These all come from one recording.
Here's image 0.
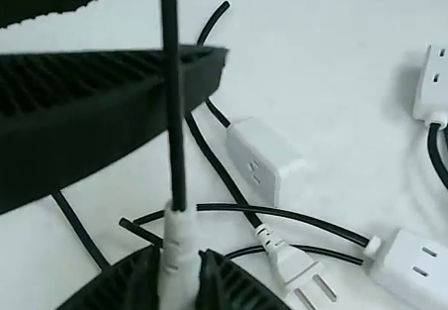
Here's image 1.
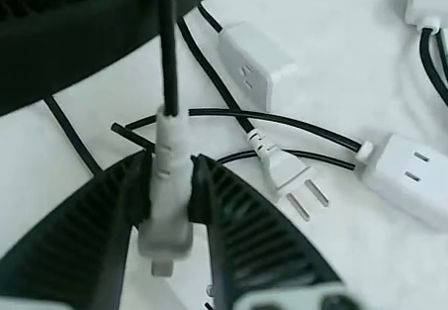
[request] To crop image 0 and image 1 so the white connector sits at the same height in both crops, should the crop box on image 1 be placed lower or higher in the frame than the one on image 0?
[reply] Higher
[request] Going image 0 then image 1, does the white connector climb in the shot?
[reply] Yes
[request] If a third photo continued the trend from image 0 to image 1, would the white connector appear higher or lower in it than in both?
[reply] Higher
